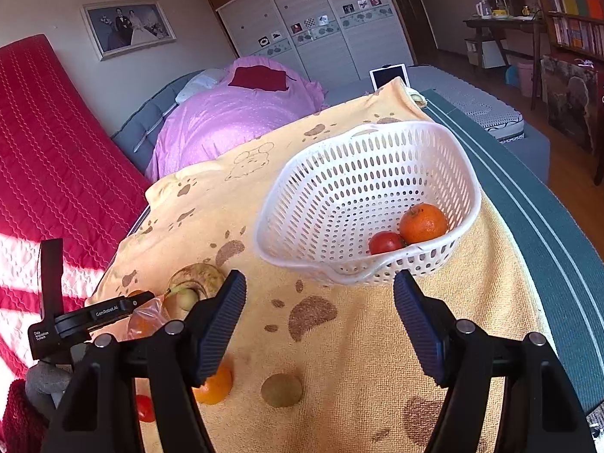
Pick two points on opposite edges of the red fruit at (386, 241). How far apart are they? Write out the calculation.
Real span ~ 2.9 cm
Edge pixels: (368, 245), (403, 238)
Span in pixels = sqrt((403 - 368)**2 + (245 - 238)**2) = 36 px
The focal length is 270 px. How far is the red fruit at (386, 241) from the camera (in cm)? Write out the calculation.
Depth = focal length * real span / span in pixels = 270 * 2.9 / 36 = 21.8 cm
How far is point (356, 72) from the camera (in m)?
3.390
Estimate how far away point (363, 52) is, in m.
3.213
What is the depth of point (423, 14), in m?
3.900
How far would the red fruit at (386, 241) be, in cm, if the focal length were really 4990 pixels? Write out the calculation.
Depth = focal length * real span / span in pixels = 4990 * 2.9 / 36 = 402.0 cm
